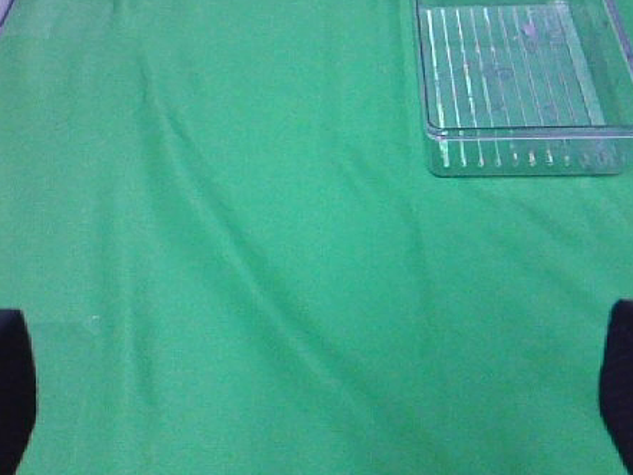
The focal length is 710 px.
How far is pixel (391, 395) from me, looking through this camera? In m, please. approximately 0.373 meters
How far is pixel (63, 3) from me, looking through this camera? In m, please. approximately 0.570 meters
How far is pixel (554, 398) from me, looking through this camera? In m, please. approximately 0.369 meters
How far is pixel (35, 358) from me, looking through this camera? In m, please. approximately 0.393 meters
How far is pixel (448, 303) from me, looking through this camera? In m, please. approximately 0.401 meters
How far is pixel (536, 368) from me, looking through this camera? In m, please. approximately 0.378 meters
